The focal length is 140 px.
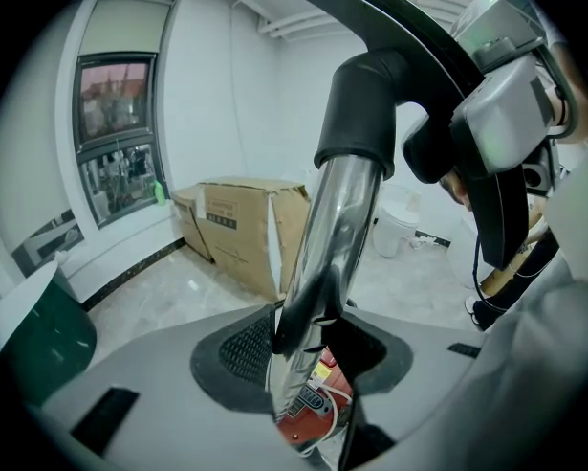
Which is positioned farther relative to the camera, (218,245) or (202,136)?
(202,136)

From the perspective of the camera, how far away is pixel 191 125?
92.0cm

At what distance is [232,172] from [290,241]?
127.7cm

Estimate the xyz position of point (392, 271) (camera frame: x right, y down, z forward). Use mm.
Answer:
(844, 312, 1073)

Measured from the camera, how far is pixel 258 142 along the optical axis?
5.278 ft

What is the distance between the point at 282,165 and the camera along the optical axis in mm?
2016

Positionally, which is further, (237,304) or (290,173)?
(290,173)

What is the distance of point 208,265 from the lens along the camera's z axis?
1062mm

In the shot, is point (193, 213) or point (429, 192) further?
point (429, 192)

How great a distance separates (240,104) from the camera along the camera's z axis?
120.5 centimetres

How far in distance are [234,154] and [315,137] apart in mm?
1028

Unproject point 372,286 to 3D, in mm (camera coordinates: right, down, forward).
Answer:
(574, 380, 948)

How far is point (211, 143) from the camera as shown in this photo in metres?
1.15

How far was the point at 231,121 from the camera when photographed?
4.001 feet

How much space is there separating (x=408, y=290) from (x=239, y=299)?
4.035ft

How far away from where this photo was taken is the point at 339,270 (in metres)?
0.07

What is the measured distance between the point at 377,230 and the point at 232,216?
4.185 ft
